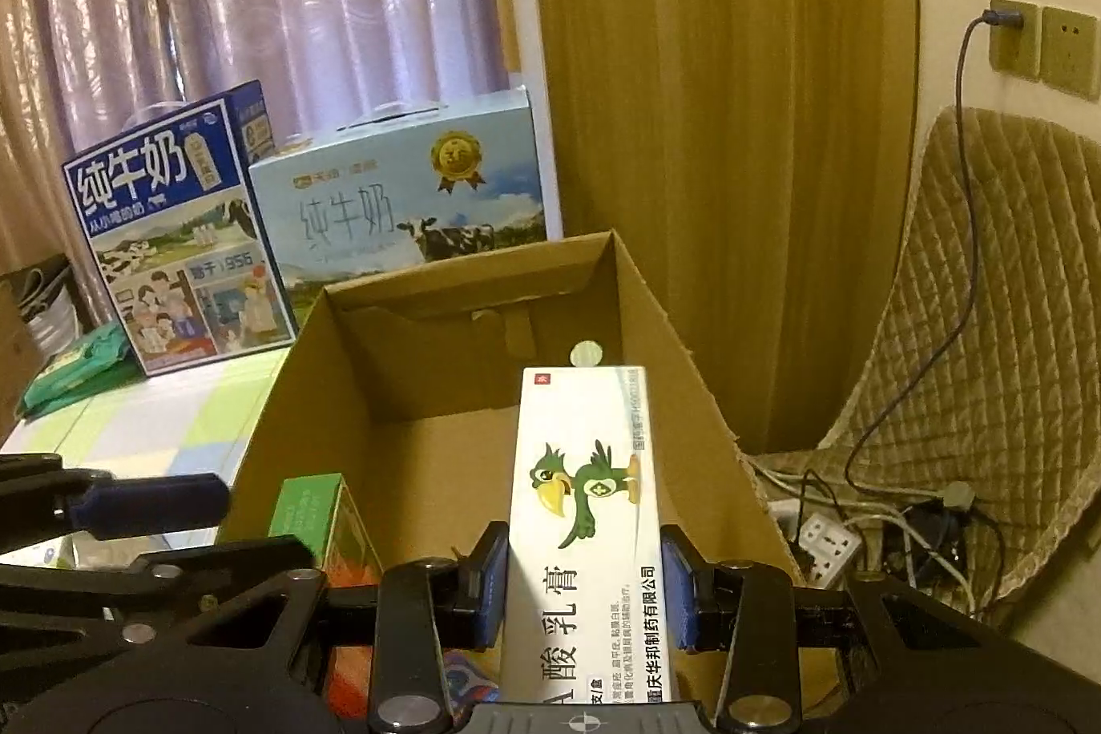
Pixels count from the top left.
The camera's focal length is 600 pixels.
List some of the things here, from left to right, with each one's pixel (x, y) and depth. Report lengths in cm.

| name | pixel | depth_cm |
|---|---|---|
| green plastic package | [103, 359] | 54.0 |
| blue milk carton box | [166, 208] | 47.2 |
| green and orange box | [320, 511] | 23.5 |
| light blue milk box | [344, 203] | 50.9 |
| brown cardboard box | [405, 385] | 44.6 |
| white power strip | [832, 546] | 67.1 |

